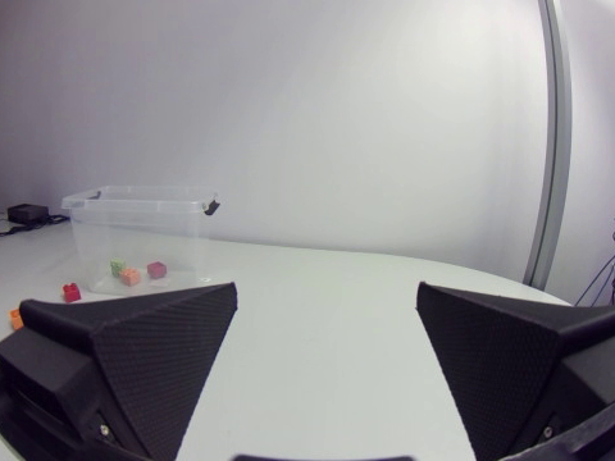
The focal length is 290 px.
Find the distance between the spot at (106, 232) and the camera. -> About 0.404 m from the camera.
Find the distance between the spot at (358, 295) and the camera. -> About 0.543 m from the camera.
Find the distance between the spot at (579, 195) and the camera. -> About 0.688 m from the camera.
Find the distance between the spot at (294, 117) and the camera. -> About 0.738 m from the camera.
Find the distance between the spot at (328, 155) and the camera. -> About 0.758 m from the camera.
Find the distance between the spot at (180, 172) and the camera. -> About 0.801 m from the camera.
